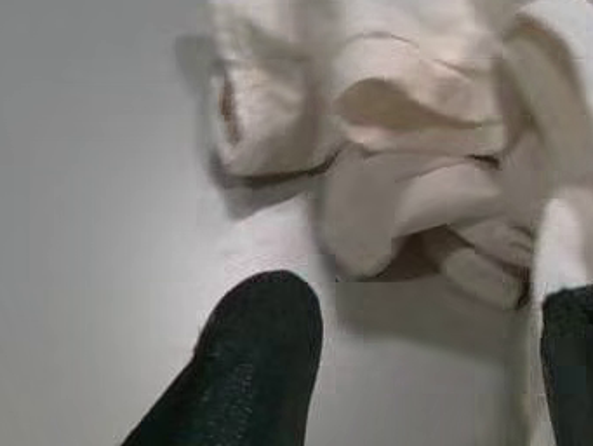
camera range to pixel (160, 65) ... 31.7 centimeters
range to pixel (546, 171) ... 17.6 centimeters
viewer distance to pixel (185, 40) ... 33.3 centimeters
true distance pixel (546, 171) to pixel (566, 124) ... 1.8 centimeters
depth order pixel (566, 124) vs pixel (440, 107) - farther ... pixel (440, 107)
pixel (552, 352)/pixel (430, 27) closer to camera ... pixel (552, 352)
